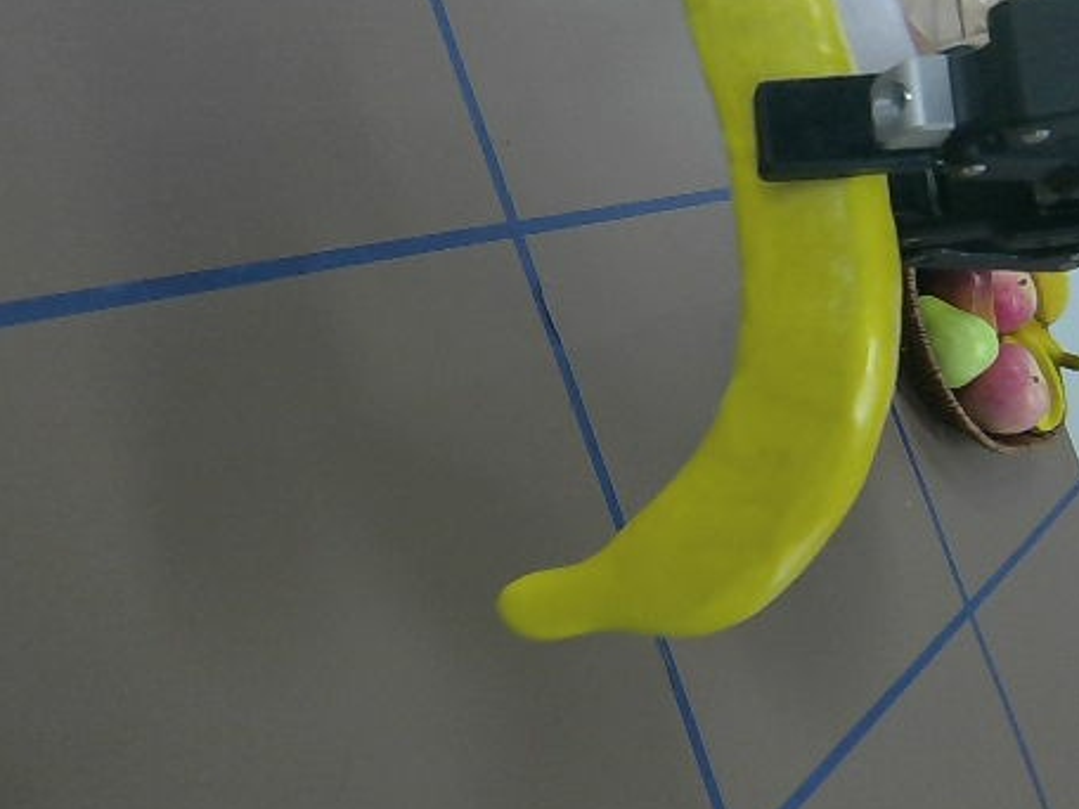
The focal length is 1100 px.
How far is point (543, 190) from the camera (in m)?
0.706
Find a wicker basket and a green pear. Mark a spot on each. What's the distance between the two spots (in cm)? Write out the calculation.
Wicker basket: pixel (921, 372), depth ≈ 98.5 cm
Green pear: pixel (964, 339), depth ≈ 96.5 cm
Offset across the image ≈ 4.3 cm
Depth offset = 98.5 - 96.5 = 2.0 cm
Total distance = √(offset across the image² + depth offset²) = √(4.3² + 2.0²) = 4.7 cm
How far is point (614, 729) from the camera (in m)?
0.602
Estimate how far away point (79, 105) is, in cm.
49.0
